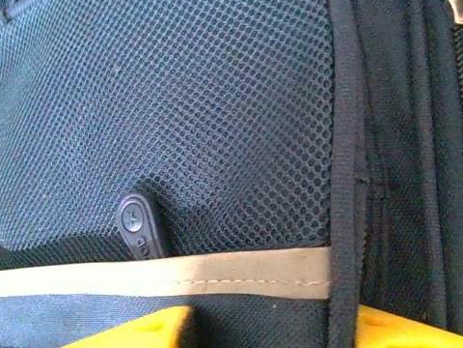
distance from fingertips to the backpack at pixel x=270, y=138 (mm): 45
